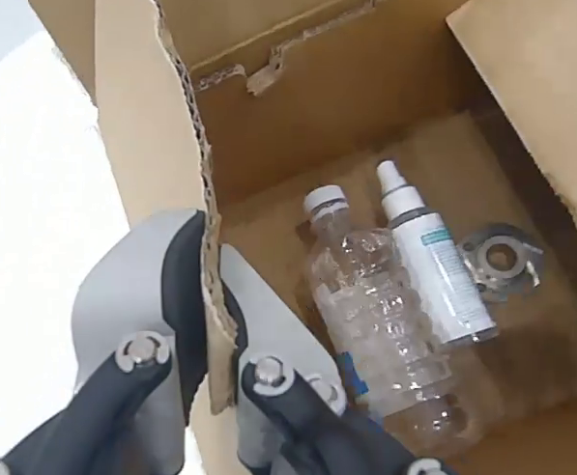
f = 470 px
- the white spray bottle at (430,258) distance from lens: 12.8 in
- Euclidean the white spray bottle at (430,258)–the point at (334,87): 5.1 in
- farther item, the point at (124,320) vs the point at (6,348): the point at (6,348)
